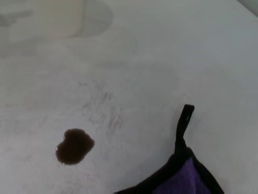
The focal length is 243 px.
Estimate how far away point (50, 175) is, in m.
0.220
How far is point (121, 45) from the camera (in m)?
0.308
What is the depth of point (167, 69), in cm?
29.4
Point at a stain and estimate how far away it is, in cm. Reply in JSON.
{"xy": [74, 146], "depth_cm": 23.5}
